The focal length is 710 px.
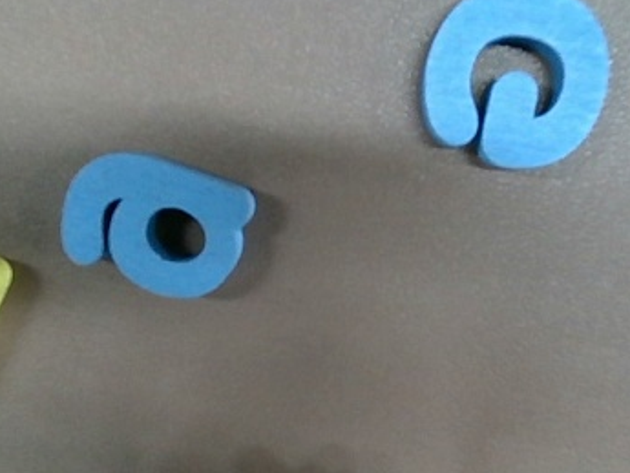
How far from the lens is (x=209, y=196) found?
0.130 m

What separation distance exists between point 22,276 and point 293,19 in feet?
0.238

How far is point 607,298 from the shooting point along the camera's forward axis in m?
0.132

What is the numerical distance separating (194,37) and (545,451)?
4.12 inches

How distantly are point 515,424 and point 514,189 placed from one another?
0.047 meters

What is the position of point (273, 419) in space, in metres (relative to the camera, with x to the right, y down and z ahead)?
(-0.008, 0.037, 0.141)

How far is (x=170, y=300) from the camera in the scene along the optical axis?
140 mm

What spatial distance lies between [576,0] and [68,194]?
0.314ft

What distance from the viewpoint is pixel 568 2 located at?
0.395ft

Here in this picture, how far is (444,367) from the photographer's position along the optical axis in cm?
13.7

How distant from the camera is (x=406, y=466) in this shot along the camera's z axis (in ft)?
0.459

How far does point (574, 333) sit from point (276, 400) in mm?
60

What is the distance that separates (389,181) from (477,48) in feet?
0.092

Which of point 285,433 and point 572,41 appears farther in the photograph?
point 285,433

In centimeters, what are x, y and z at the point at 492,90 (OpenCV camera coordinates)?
(3.1, -2.5, 12.4)

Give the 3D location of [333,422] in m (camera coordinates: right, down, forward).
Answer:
(0.004, 0.038, 0.140)

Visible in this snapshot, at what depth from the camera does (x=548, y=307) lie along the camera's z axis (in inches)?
5.25

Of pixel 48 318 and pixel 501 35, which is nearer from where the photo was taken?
pixel 501 35

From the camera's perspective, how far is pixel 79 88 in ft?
0.445

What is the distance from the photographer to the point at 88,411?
14.4cm
